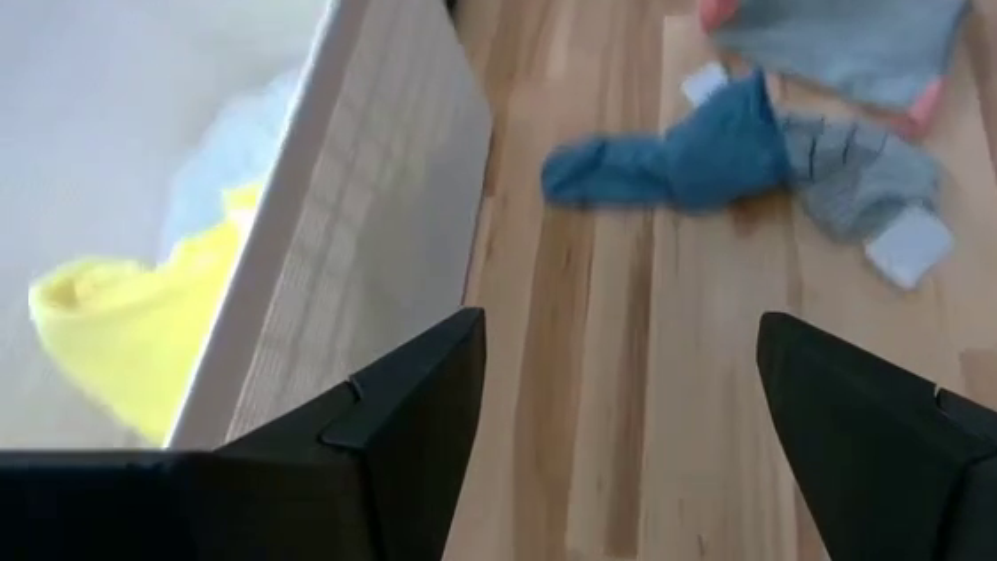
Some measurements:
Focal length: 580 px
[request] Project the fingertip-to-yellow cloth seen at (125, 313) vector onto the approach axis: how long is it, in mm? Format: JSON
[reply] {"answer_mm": 160}
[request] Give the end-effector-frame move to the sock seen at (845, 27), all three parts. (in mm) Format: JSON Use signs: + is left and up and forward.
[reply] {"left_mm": -197, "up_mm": 64, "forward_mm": 368}
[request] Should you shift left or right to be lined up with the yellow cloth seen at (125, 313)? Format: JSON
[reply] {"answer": "left"}
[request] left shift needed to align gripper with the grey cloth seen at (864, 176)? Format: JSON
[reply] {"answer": false}
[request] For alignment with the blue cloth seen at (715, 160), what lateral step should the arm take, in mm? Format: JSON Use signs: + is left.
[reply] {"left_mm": -87}
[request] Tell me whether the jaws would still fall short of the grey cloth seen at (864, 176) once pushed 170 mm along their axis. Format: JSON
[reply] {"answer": true}
